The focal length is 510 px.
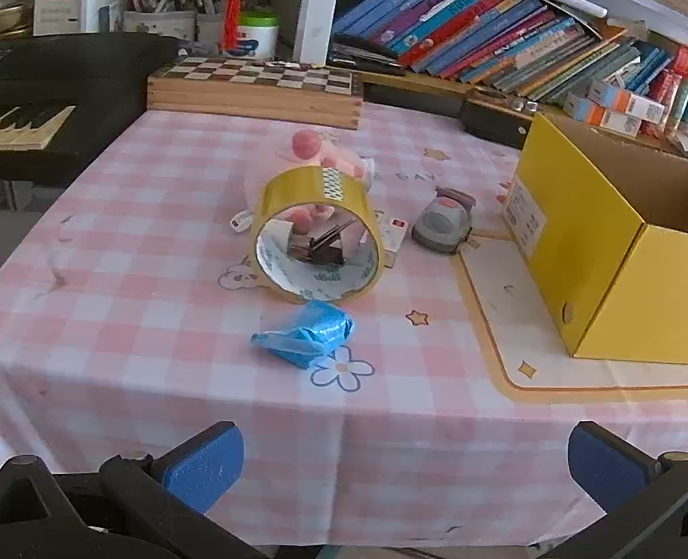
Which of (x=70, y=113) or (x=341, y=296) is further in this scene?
(x=70, y=113)

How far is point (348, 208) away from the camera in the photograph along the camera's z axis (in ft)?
0.99

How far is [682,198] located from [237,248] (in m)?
0.49

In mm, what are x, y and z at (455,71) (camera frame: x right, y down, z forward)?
(186, -366, 817)

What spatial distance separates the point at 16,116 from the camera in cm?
53.2

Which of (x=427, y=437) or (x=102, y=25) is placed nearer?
(x=427, y=437)

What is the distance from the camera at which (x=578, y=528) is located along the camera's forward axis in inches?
15.40

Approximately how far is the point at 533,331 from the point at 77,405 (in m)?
0.33

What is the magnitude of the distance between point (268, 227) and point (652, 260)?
10.64 inches

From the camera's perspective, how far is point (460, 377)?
0.31m

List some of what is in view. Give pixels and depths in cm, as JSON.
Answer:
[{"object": "crumpled blue plastic bag", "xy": [302, 335], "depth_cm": 29.3}]

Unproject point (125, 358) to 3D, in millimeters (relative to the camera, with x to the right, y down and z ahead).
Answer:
(-135, 46, 287)

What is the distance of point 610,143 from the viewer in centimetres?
45.5

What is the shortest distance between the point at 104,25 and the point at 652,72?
104.0 centimetres

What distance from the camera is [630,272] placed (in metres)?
0.29

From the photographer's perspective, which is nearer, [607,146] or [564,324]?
[564,324]

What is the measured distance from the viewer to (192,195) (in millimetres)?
453

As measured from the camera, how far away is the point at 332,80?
0.66 metres
